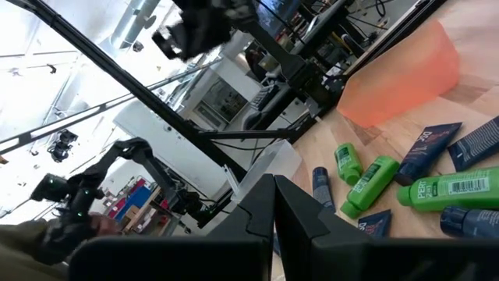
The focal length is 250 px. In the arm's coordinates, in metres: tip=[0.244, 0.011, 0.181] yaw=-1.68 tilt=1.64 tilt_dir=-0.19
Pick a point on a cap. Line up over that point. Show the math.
Cap: at (453, 215)
Spot straight below the gripper: below the picture
Gap right in the picture ≈ 0.059 m
Gap up in the picture ≈ 0.098 m
Picture right, in the arm's axes = (cos(yaw), sin(yaw)) = (cos(-1.68), sin(-1.68)) = (-0.109, -0.994)
Picture up, in the arm's axes = (-sin(yaw), cos(yaw)) = (0.994, -0.109)
Move = gap right * picture right + gap up * picture up = 0.059 * (-0.109, -0.994) + 0.098 * (0.994, -0.109) = (0.091, -0.069) m
Target = tip + move = (0.244, 0.011) + (0.091, -0.069) = (0.335, -0.058) m
Length of the move = sqrt(0.091^2 + (-0.069)^2) = 0.114 m
Already lined up (within 0.02 m)? 0.114 >= 0.02, so no
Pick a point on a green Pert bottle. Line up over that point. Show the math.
Green Pert bottle: at (466, 190)
Spot straight below the gripper: below the picture
Gap right in the picture ≈ 0.084 m
Gap up in the picture ≈ 0.109 m
Picture right, in the arm's axes = (cos(yaw), sin(yaw)) = (cos(-1.68), sin(-1.68)) = (-0.109, -0.994)
Picture up, in the arm's axes = (-sin(yaw), cos(yaw)) = (0.994, -0.109)
Move = gap right * picture right + gap up * picture up = 0.084 * (-0.109, -0.994) + 0.109 * (0.994, -0.109) = (0.099, -0.095) m
Target = tip + move = (0.244, 0.011) + (0.099, -0.095) = (0.343, -0.084) m
Length of the move = sqrt(0.099^2 + (-0.095)^2) = 0.137 m
Already lined up (within 0.02 m)? 0.137 >= 0.02, so no
